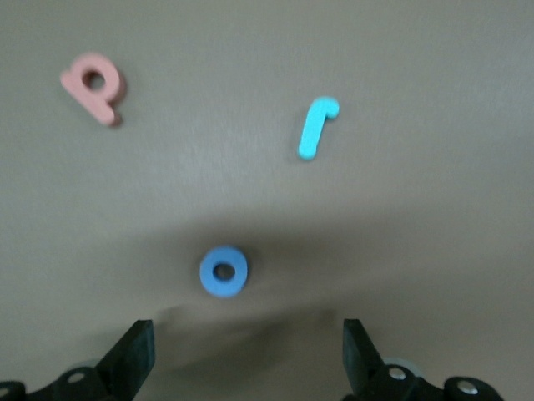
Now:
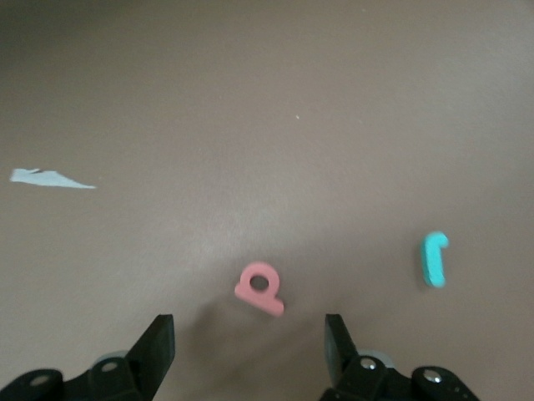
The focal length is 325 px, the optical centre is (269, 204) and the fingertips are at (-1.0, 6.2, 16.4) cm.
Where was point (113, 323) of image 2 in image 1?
out of view
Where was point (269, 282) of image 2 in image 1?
[106, 83]
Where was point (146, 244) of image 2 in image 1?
out of view
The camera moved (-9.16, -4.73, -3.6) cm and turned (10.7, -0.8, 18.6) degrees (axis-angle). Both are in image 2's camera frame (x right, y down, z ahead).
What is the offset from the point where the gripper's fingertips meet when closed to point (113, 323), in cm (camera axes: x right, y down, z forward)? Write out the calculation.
Same point in image 1: out of view, so can't triangulate
Depth ≈ 19.7 cm
Right of the camera ≈ -9.6 cm
Down from the camera ≈ 7.3 cm
Offset = (right, down, depth) - fingertips = (-9.6, 7.3, 19.7) - (-1.0, 6.2, 16.4) = (-8.6, 1.1, 3.3) cm
Between the fingers? no
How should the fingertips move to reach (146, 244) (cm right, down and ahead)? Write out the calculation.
Same point in image 1: out of view, so can't triangulate
Depth ≈ 20.6 cm
Right of the camera = (x - centre x) × depth / focal length = (146 - 269) × 20.6 / 325 = -7.8 cm
Down from the camera = (y - centre y) × depth / focal length = (244 - 204) × 20.6 / 325 = 2.5 cm
Offset = (right, down, depth) - fingertips = (-7.8, 2.5, 20.6) - (-1.0, 6.2, 16.4) = (-6.8, -3.7, 4.2) cm
Between the fingers? no
